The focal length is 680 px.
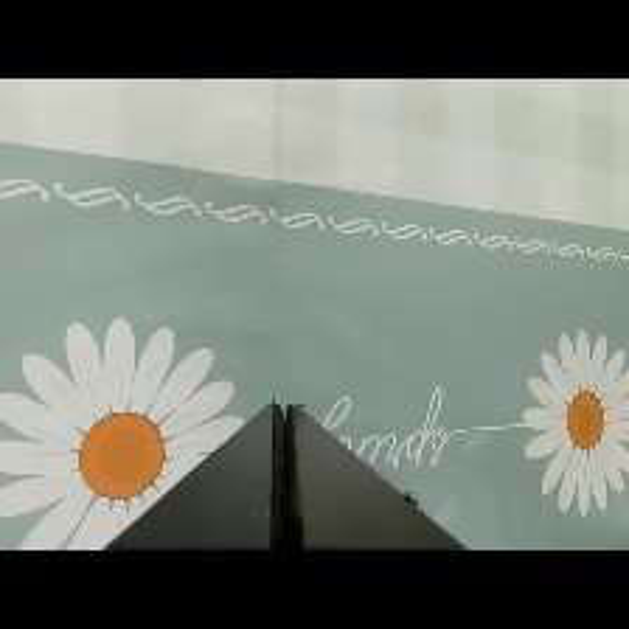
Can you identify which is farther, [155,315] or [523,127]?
[523,127]

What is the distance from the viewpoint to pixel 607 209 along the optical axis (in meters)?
0.473

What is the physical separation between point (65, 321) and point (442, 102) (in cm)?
25.3

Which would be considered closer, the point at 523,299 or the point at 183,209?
the point at 183,209

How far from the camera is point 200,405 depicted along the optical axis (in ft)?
1.047

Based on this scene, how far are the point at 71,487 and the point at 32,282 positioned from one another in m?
0.089

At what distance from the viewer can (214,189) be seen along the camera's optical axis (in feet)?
1.071

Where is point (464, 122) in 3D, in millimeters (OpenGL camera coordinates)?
(104, 124, -409)

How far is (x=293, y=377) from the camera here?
1.132 feet

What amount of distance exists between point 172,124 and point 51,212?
0.233 ft

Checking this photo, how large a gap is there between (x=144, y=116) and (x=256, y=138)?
58 millimetres

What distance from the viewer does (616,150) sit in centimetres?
47.9

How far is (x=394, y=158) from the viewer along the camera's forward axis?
382mm

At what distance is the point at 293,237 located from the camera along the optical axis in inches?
13.70

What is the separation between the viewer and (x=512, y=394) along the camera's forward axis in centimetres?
42.4

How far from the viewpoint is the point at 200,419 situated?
31.9 cm

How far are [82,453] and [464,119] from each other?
291 millimetres

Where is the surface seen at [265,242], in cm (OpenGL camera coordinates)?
(-1.4, 4.2, -34.0)

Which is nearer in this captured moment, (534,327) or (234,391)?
(234,391)

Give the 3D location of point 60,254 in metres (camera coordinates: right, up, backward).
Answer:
(-0.100, 0.031, -0.290)

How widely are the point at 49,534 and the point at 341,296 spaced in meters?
0.183
